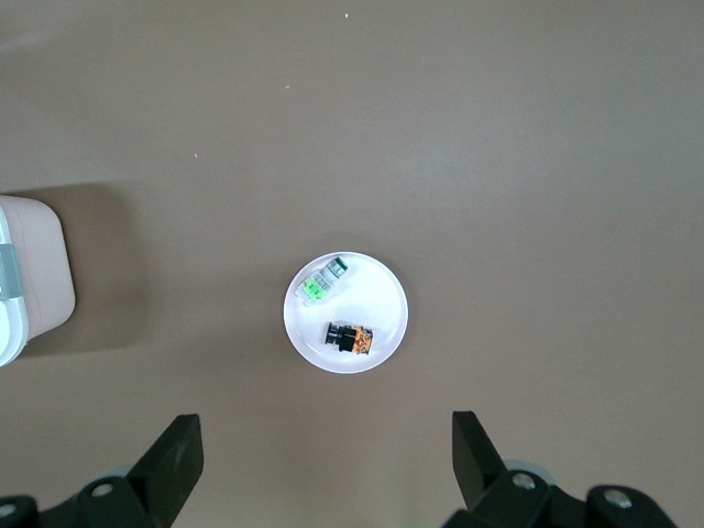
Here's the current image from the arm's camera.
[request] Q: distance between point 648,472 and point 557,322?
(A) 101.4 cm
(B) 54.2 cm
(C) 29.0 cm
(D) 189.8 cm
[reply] C
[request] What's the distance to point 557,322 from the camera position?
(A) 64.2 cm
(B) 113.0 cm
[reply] A
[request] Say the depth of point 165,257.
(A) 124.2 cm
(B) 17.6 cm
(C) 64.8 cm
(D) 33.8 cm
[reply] C
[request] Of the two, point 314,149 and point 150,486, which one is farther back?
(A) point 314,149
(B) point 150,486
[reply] A
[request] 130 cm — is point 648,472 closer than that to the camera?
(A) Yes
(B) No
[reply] A
